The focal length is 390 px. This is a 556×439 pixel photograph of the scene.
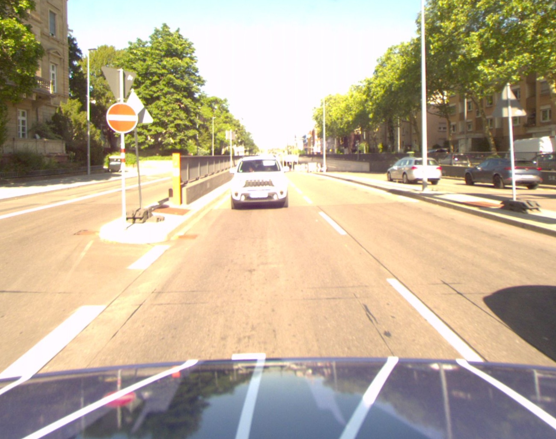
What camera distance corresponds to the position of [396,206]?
39.3ft

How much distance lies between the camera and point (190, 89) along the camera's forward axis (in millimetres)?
37914

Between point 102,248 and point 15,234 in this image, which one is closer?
point 102,248

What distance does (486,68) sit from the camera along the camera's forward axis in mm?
24899

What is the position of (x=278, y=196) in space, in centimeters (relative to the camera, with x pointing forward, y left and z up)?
(1247, 5, 78)

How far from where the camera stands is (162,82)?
120ft

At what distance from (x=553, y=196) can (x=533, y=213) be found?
7.10 meters

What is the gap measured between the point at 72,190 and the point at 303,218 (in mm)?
12459

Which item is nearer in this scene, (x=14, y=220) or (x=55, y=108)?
(x=14, y=220)

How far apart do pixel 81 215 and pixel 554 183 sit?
1850 cm

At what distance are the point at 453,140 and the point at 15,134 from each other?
1778 inches

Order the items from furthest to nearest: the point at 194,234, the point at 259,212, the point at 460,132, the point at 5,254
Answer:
the point at 460,132 > the point at 259,212 > the point at 194,234 > the point at 5,254

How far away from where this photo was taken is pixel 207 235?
8.95 meters

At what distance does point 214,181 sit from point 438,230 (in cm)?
1211

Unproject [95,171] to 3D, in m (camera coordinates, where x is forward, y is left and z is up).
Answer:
(27.35, 13.29, 3.50)

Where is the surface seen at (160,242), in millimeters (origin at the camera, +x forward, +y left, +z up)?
(7676, 2335, -424)

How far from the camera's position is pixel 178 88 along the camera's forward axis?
121 feet

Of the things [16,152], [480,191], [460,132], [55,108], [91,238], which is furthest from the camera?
[460,132]

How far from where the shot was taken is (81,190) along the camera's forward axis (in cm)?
1779

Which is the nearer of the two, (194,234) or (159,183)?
(194,234)

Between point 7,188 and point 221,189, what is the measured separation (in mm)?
9649

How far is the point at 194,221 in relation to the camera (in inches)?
421

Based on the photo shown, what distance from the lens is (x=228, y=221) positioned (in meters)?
10.6
